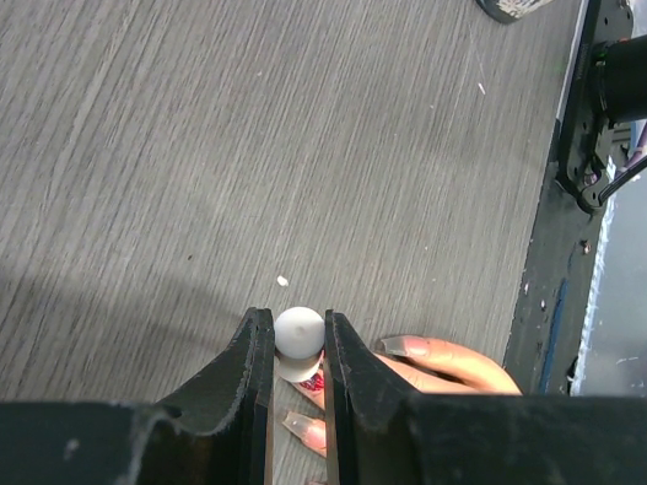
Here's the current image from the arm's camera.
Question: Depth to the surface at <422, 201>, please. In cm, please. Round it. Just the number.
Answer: 26

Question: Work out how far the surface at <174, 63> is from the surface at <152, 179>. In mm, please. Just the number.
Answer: 42

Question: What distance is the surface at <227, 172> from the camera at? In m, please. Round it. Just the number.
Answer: 0.18

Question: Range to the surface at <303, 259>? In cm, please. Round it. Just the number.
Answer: 20

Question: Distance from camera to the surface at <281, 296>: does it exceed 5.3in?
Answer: Yes

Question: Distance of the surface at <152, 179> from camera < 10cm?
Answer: No

